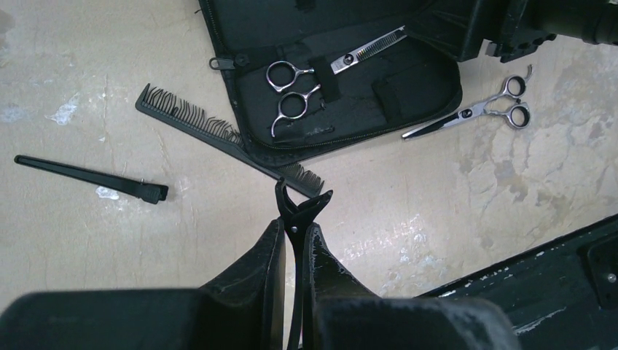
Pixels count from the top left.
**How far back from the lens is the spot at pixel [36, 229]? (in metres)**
roughly 0.242 meters

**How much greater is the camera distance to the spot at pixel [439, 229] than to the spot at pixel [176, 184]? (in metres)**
roughly 0.044 meters

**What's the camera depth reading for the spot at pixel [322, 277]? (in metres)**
roughly 0.082 meters

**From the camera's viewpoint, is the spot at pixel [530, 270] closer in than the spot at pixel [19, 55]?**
no

